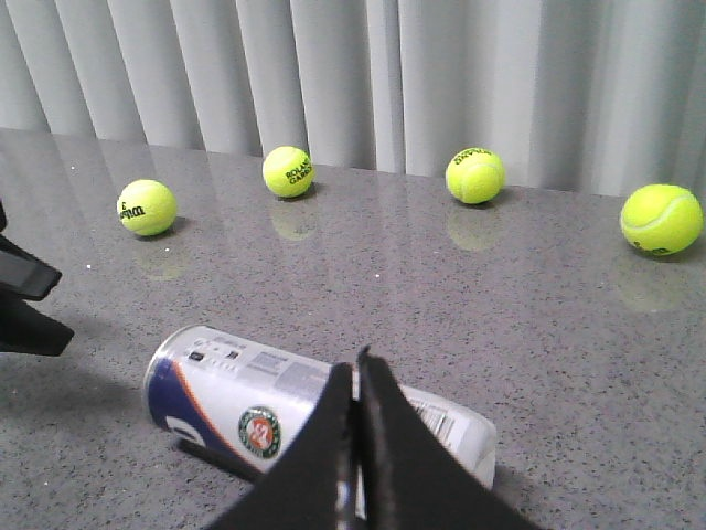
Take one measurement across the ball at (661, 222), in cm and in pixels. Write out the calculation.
Real span ≈ 6.5 cm
Opposite edges: (661, 184), (661, 254)
Apparent span = 254 - 184 = 70 px
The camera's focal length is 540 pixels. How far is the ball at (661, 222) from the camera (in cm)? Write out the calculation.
Depth = focal length · real span / apparent span = 540 · 6.5 / 70 = 50.1 cm
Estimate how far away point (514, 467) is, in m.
0.337
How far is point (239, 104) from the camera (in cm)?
91.3
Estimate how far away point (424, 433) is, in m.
0.083
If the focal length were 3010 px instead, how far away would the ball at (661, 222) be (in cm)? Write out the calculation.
Depth = focal length · real span / apparent span = 3010 · 6.5 / 70 = 279.5 cm
